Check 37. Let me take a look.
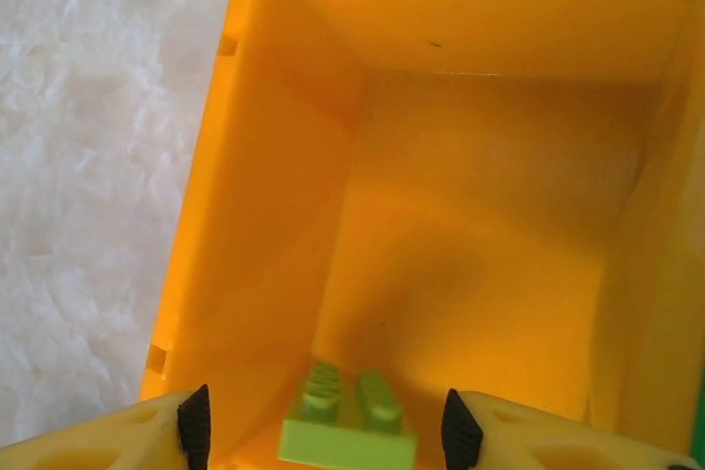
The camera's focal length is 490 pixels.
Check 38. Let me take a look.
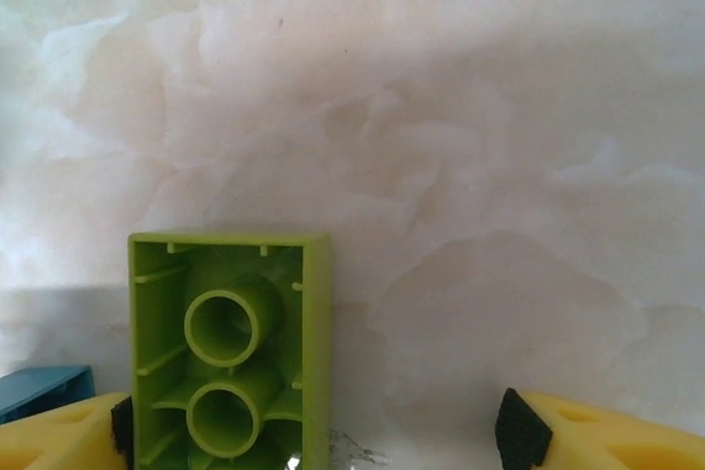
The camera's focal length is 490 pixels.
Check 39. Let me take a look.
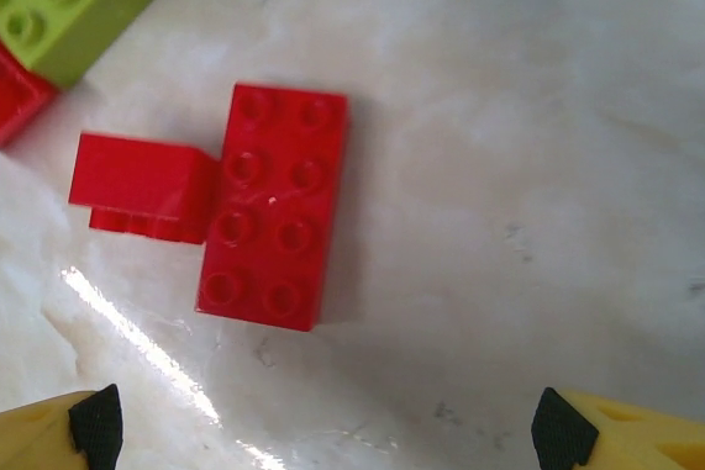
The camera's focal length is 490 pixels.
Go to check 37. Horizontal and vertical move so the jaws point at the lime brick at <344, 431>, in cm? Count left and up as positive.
[-0.5, -1.8]
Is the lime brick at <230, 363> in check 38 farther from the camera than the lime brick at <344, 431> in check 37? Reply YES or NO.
NO
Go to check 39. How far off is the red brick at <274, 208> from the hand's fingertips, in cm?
5.6
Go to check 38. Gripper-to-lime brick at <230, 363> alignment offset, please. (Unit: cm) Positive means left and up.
[1.7, 1.5]
